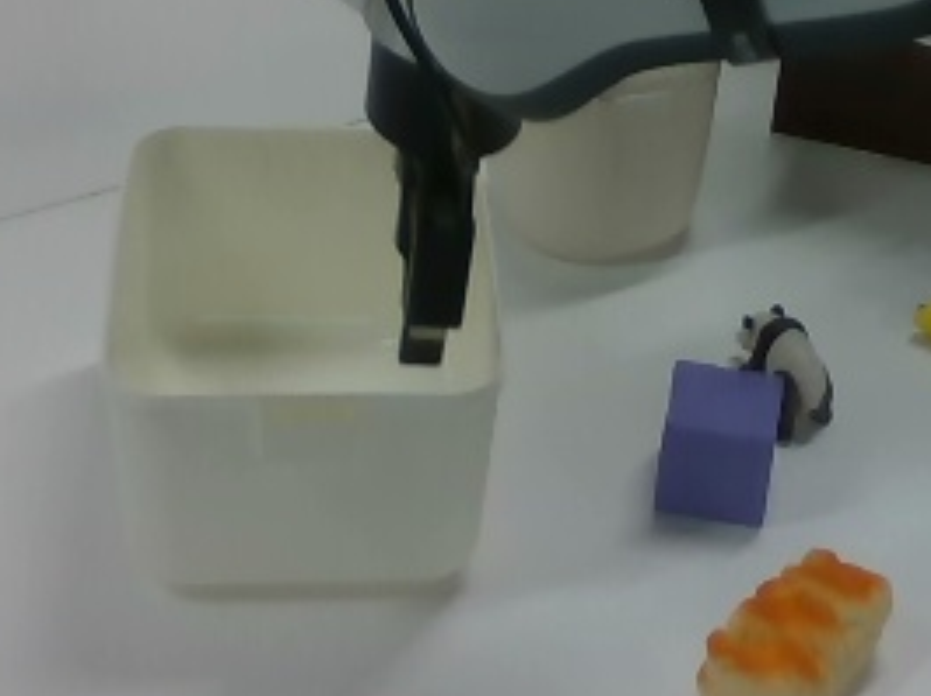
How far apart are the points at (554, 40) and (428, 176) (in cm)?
21.9
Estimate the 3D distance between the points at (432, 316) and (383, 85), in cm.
10.9
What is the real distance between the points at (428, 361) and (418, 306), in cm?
5.0
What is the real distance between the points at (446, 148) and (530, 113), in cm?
16.2
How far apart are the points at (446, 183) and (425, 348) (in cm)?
8.8
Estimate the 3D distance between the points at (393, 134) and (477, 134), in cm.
3.9
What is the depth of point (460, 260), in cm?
97.0
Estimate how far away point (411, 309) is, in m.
0.981
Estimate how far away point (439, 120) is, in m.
0.960
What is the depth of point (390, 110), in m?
0.968
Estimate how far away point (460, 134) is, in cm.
96.6
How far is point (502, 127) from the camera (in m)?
0.976
